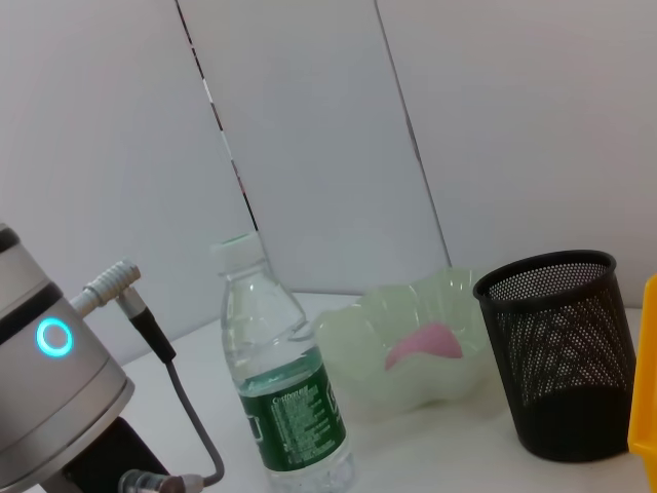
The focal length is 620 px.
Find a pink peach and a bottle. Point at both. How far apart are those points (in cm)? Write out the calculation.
Pink peach: pixel (423, 342), depth: about 48.8 cm
Bottle: pixel (282, 395), depth: about 38.8 cm
Offset in the image plane: about 10.3 cm
Depth offset = 48.8 - 38.8 = 10.0 cm
Straight-line distance = sqrt(offset in the image plane^2 + depth offset^2) = sqrt(10.3^2 + 10.0^2) = 14.4 cm
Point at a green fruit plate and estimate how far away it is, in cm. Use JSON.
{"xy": [354, 344], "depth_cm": 58.7}
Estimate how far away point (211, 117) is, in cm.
97.2
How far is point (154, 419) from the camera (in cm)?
64.0
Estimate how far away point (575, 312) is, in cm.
34.1
